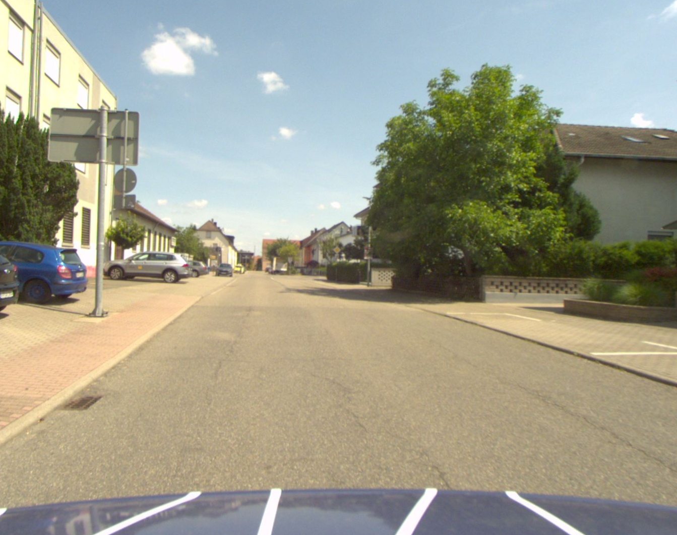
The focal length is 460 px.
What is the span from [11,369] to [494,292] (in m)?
16.0

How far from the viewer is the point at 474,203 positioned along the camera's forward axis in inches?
726

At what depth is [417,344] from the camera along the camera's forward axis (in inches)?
367

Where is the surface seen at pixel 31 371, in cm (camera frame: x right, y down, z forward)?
(-426, 144, 581)

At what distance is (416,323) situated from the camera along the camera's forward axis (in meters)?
12.4

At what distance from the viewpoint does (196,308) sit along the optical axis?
13.3 meters

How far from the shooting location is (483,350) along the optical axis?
8.90m

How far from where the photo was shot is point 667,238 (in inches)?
928

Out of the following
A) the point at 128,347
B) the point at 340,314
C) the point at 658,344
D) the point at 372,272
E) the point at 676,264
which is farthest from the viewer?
the point at 372,272

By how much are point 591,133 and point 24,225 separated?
26.5 meters

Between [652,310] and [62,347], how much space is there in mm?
12983

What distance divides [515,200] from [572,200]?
2871mm

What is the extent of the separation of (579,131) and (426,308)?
15677 mm

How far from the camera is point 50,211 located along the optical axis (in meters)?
12.5

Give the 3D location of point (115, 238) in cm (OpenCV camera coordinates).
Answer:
(-1381, -177, 2644)

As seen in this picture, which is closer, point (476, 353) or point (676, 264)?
point (476, 353)

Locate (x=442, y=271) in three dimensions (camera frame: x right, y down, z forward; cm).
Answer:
(461, 16, 2219)

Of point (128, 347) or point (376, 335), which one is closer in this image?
point (128, 347)

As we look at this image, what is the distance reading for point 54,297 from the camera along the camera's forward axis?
10150 mm

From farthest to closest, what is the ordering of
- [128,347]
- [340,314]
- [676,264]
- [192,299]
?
[676,264]
[192,299]
[340,314]
[128,347]

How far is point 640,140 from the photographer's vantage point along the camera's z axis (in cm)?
2515

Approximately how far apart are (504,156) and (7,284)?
1687 cm

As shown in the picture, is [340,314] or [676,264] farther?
[676,264]
